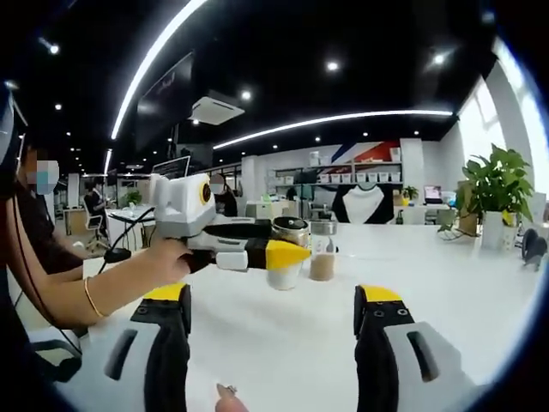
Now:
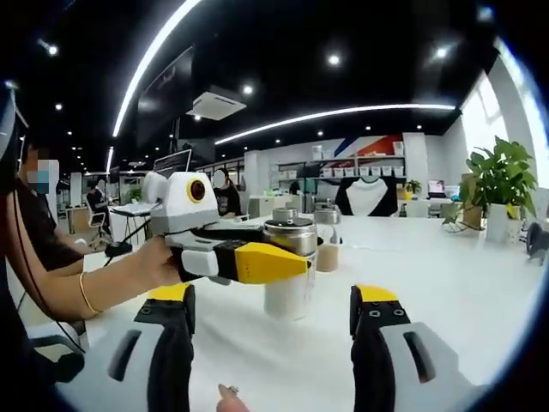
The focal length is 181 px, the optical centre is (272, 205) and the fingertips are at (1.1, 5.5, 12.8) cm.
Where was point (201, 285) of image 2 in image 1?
[198, 287]
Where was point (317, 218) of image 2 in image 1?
[314, 229]
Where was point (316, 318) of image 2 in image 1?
[313, 323]
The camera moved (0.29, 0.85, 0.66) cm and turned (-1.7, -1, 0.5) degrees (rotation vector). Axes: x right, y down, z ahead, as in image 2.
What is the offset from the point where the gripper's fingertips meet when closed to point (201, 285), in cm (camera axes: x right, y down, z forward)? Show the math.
Same point in image 1: (198, 287)
Lens distortion: too large to triangulate
Estimated depth ≈ 29.0 cm
Right of the camera ≈ -13.0 cm
Down from the camera ≈ 14.6 cm
Offset = (right, down, depth) - fingertips = (-13.0, 14.6, 29.0) - (1.1, 5.5, 12.8) = (-14.1, 9.1, 16.2) cm
Is that point where the fingertips would close? no
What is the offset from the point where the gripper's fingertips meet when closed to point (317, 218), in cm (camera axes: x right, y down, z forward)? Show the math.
Same point in image 1: (314, 229)
Lens distortion: small
Corrected for the turn = (314, 229) rotated by (1.7, 1, -0.5) degrees = (317, 223)
Disparity in y = 223 - 218 = 5 px, too small to triangulate
Estimated depth ≈ 34.3 cm
Right of the camera ≈ 8.8 cm
Down from the camera ≈ 2.5 cm
Offset = (right, down, depth) - fingertips = (8.8, 2.5, 34.3) - (1.1, 5.5, 12.8) = (7.7, -3.0, 21.5) cm
Is that point where the fingertips would close? no
